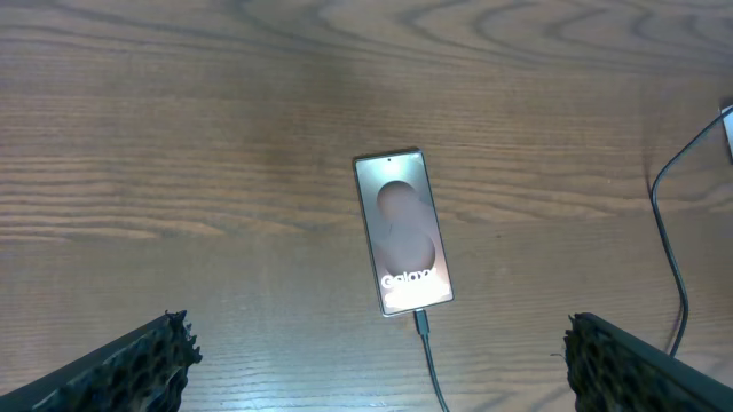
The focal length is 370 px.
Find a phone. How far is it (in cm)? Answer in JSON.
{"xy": [393, 183], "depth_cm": 39.0}
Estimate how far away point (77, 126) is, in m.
0.353
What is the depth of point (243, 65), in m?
0.394
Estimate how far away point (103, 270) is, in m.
0.335
